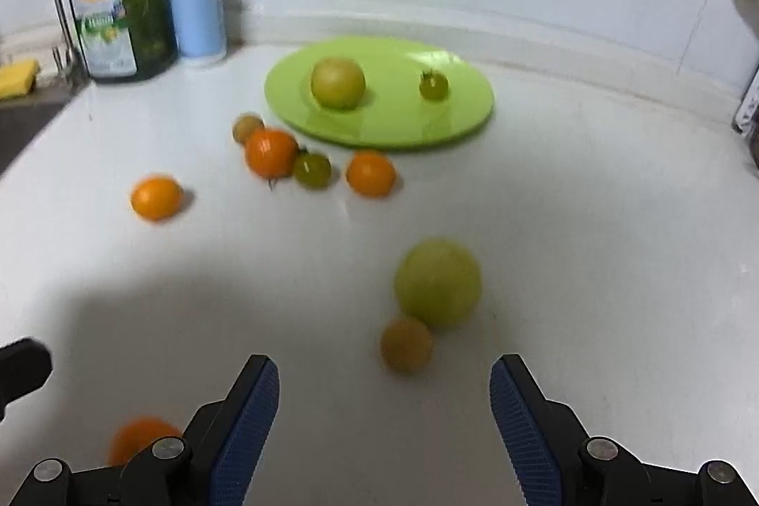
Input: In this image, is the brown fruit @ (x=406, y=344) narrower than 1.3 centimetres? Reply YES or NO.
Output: NO.
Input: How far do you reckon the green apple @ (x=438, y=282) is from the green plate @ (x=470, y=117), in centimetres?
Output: 21.0 centimetres.
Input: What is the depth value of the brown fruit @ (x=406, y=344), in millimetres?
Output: 221 millimetres.
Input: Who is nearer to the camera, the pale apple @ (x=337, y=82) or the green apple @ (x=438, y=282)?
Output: The green apple.
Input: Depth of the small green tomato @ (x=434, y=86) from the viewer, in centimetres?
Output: 40.4 centimetres.
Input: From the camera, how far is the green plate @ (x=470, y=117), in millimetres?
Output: 382 millimetres.
